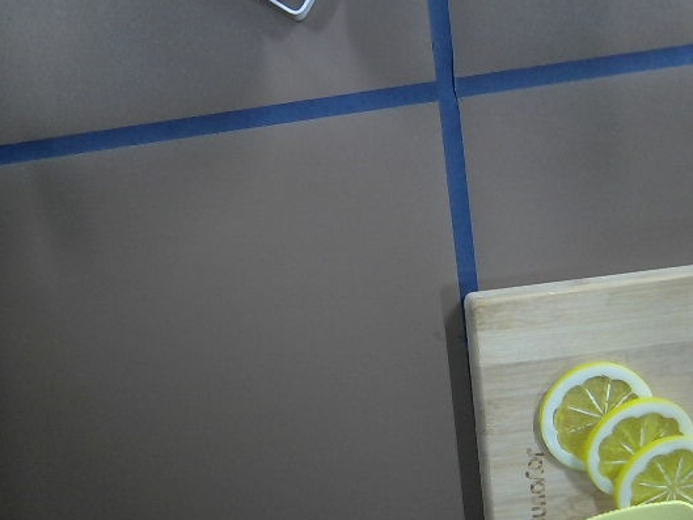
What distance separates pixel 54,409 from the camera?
333 millimeters

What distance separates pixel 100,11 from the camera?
302 millimeters

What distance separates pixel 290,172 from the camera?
316 millimeters

